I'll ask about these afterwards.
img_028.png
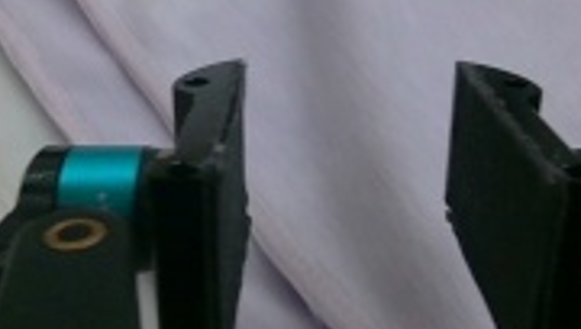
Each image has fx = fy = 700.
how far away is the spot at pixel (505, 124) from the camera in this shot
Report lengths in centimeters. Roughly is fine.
9
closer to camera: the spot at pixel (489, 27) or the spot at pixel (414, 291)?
spot at pixel (414, 291)
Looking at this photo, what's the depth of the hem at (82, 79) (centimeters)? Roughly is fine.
17
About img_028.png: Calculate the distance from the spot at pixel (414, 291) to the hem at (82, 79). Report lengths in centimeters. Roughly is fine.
9
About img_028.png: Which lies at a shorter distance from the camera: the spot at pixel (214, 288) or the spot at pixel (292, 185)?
spot at pixel (214, 288)
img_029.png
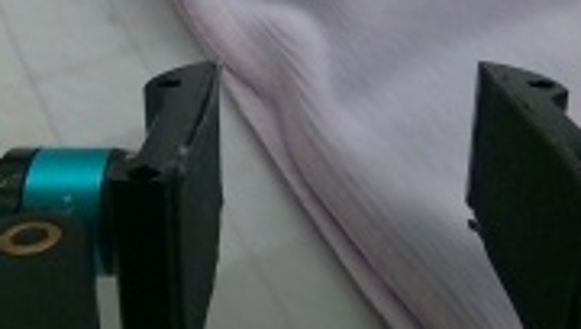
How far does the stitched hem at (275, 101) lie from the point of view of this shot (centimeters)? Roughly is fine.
12
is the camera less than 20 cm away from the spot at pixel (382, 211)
yes
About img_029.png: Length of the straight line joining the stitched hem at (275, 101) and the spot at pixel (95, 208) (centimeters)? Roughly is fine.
5
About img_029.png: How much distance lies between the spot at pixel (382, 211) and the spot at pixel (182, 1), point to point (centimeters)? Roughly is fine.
6
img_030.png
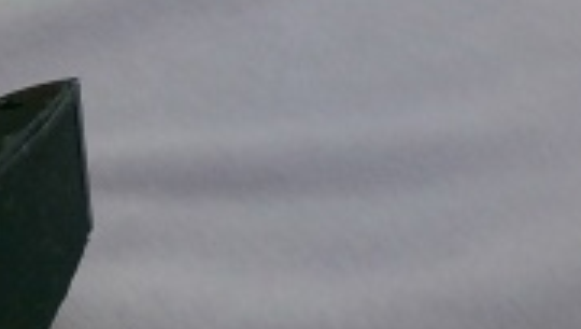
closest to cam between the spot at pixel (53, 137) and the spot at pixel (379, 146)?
spot at pixel (53, 137)
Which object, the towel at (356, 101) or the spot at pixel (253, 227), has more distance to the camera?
towel at (356, 101)
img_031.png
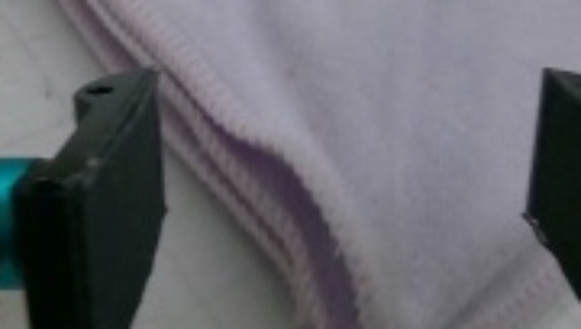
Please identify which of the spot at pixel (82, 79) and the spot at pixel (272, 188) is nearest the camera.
spot at pixel (272, 188)
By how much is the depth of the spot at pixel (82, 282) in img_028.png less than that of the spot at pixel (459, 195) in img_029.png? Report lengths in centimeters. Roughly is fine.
5
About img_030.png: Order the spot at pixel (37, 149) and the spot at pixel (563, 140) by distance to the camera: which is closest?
spot at pixel (37, 149)
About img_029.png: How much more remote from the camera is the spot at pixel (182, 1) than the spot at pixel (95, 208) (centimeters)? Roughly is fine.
5
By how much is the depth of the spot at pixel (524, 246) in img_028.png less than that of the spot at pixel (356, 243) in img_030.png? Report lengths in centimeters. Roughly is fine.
11
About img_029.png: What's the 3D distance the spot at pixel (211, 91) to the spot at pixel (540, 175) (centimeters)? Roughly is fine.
4
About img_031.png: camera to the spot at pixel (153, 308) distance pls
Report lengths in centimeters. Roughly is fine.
12
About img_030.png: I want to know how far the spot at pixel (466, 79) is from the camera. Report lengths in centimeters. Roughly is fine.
25
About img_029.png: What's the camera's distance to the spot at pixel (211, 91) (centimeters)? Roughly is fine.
9
